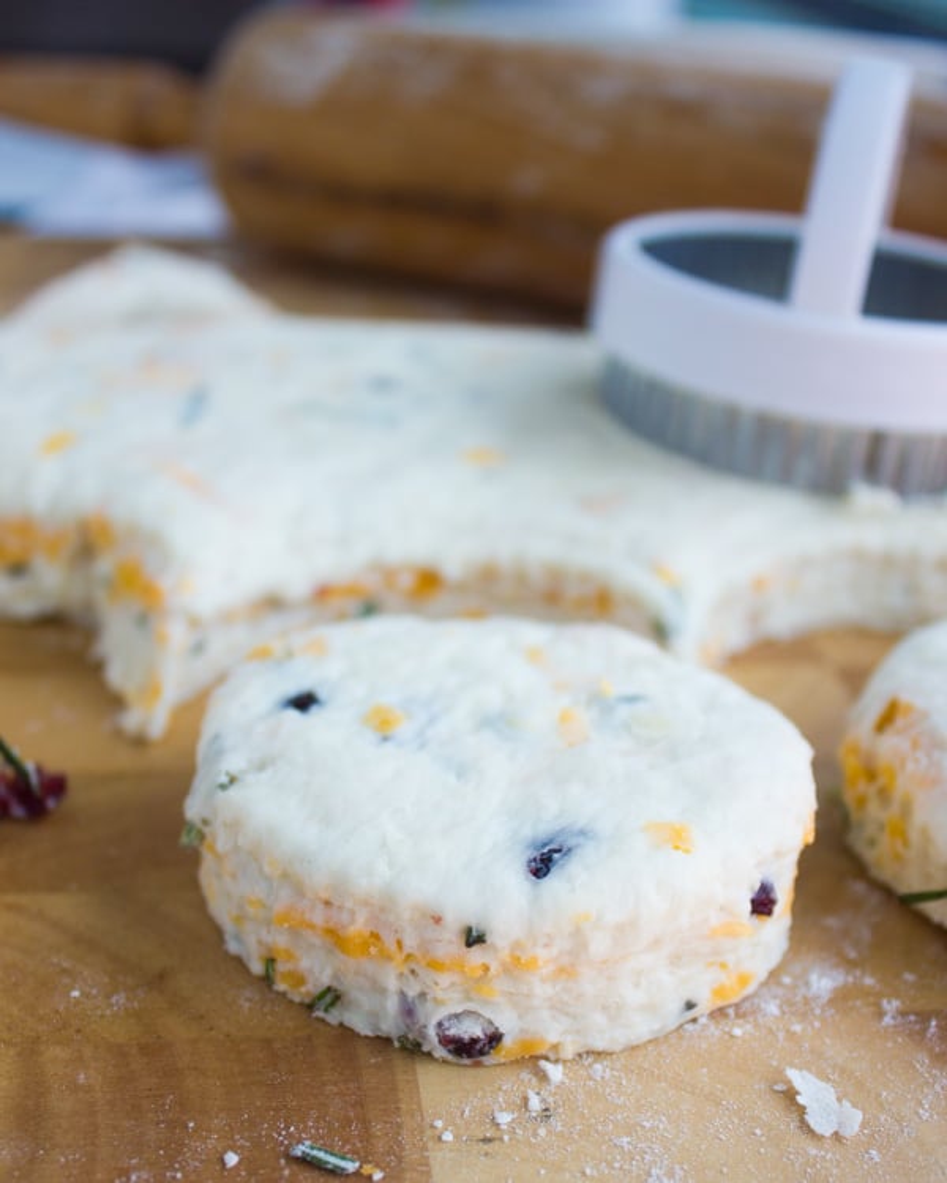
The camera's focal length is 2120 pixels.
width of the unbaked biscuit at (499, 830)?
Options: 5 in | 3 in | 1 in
3 in

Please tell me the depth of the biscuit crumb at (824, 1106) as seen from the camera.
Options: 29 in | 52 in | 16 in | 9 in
9 in

